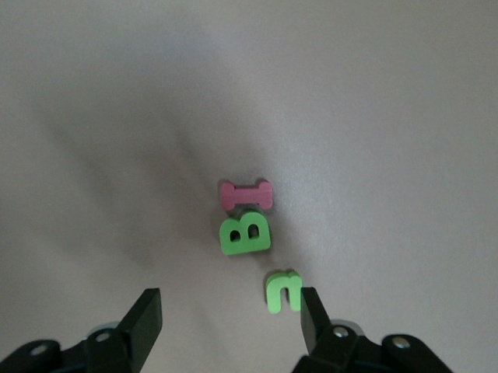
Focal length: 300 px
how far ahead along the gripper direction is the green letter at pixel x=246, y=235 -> 0.026 meters.
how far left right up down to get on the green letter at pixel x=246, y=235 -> 0.008 meters to the right and 0.028 meters up, then it's aligned.
